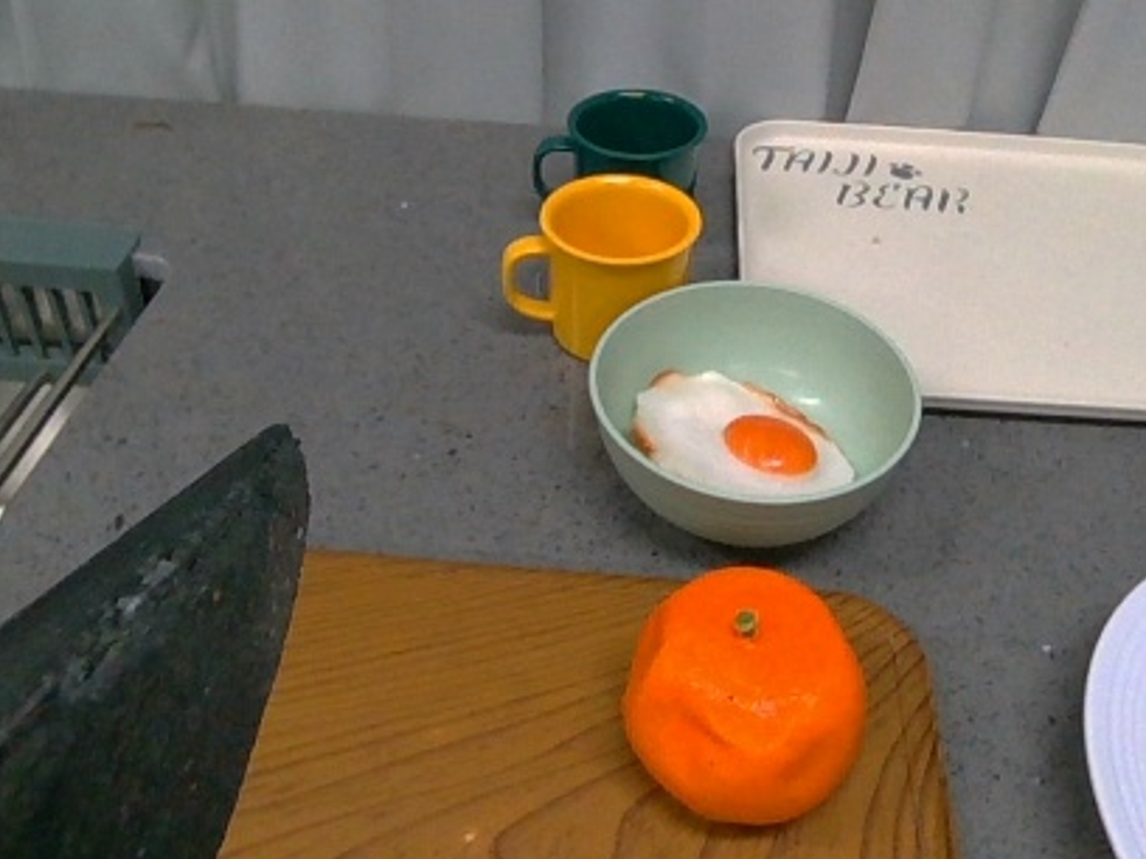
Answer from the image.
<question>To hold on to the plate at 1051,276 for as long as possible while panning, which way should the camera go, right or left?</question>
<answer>Right</answer>
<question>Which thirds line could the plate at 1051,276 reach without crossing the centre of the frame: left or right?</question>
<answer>Right</answer>
